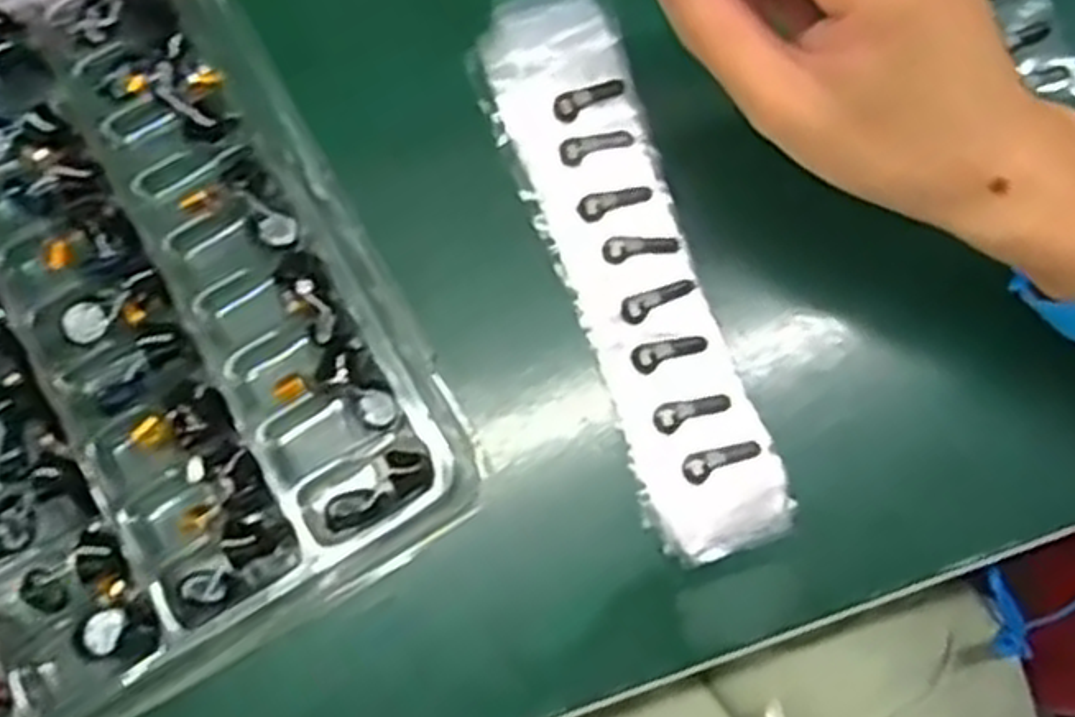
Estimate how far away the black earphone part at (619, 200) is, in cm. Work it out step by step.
Edges: (578, 214), (648, 186)
Real size ≈ 2.7 cm
Size in pixels = √((648 − 578)² + (214 − 186)²) = 75 px
Focal length ≈ 1090 px
Depth = focal length × real size / size in pixels = 1090 × 2.7 / 75 = 39.2 cm
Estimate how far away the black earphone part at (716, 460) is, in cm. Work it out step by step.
Edges: (683, 476), (755, 441)
Real size ≈ 2.7 cm
Size in pixels = √((755 − 683)² + (476 − 441)²) = 80 px
Depth = focal length × real size / size in pixels = 1090 × 2.7 / 80 = 36.8 cm
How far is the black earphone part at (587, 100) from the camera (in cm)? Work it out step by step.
Edges: (555, 117), (624, 81)
Real size ≈ 2.8 cm
Size in pixels = √((624 − 555)² + (117 − 81)²) = 78 px
Depth = focal length × real size / size in pixels = 1090 × 2.8 / 78 = 39.1 cm
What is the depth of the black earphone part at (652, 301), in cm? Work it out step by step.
Edges: (620, 316), (696, 286)
Real size ≈ 2.9 cm
Size in pixels = √((696 − 620)² + (316 − 286)²) = 82 px
Depth = focal length × real size / size in pixels = 1090 × 2.9 / 82 = 38.5 cm
